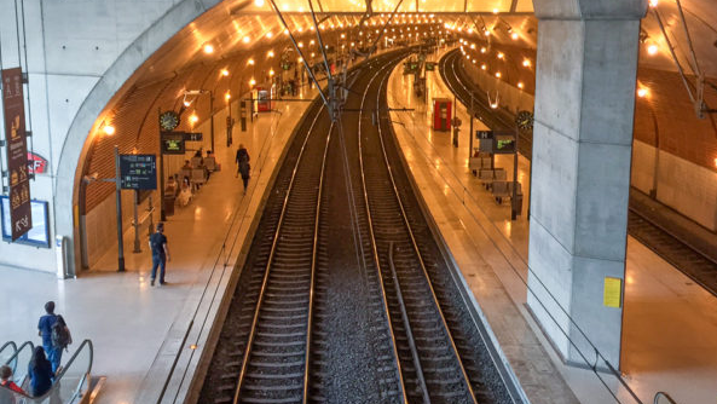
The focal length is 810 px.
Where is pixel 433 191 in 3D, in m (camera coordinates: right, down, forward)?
(2.22, -0.31, 24.14)

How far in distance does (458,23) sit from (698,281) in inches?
940

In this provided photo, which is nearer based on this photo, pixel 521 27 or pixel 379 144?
pixel 521 27

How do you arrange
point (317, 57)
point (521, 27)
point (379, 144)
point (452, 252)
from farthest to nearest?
point (317, 57), point (379, 144), point (521, 27), point (452, 252)

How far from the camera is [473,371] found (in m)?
12.2

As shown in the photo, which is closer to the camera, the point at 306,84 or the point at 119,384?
the point at 119,384

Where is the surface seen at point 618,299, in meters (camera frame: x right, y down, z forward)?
(3.67, 1.37, 11.58)

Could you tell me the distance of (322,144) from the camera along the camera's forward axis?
34.5 meters

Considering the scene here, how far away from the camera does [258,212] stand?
71.0ft

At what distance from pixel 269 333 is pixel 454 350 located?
3151mm

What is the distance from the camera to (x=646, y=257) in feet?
58.5

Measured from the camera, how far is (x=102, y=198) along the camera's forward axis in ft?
58.1

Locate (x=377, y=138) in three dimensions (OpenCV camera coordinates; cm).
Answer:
(86, -282, 3620)

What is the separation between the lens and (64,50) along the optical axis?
603 inches

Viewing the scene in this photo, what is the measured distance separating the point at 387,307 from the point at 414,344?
168cm

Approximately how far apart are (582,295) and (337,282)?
228 inches

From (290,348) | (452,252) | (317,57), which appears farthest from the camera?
(317,57)

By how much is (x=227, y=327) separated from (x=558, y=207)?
587 cm

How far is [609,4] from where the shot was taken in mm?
10862

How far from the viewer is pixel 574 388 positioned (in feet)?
36.4

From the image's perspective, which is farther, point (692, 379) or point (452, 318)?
point (452, 318)

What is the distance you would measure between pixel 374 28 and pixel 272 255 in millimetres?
43503

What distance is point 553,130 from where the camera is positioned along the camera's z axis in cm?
1258
